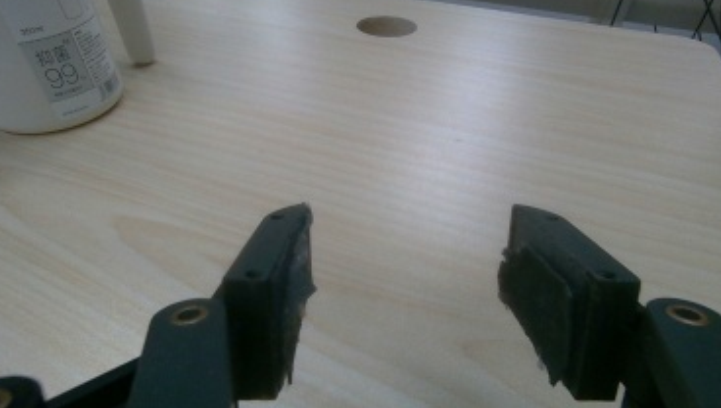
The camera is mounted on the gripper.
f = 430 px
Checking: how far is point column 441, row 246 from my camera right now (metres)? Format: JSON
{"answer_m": 0.165}
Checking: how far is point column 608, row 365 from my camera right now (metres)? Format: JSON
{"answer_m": 0.071}
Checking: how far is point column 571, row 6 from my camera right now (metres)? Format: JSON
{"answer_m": 1.391}
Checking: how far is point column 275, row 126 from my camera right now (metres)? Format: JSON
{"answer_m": 0.232}
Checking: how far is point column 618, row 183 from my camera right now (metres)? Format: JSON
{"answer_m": 0.193}
